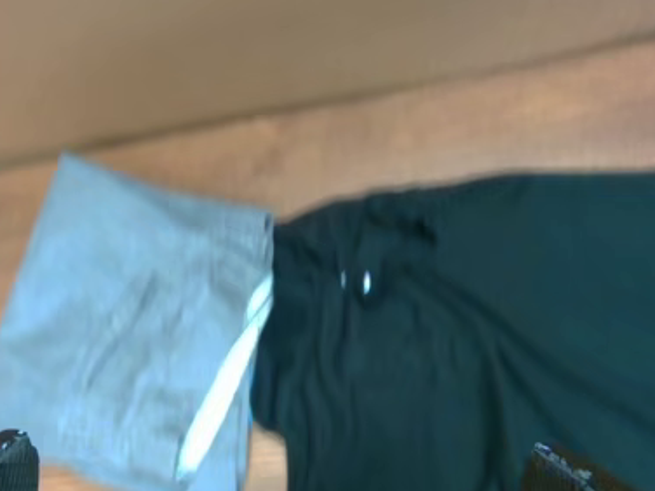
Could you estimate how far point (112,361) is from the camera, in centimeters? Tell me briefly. The distance between the lens and point (112,361) is 50.9 cm.
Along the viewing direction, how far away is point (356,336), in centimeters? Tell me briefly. The estimated depth of point (356,336) from the camera is 56.9 cm.
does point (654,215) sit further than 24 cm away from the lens yep
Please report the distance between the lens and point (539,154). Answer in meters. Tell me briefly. The z-distance from the camera to point (539,154) is 0.630 m.
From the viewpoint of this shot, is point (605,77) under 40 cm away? nope
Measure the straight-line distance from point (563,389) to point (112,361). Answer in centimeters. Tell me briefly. The Euclidean distance from point (563,389) to point (112,361) measures 41.6 cm.
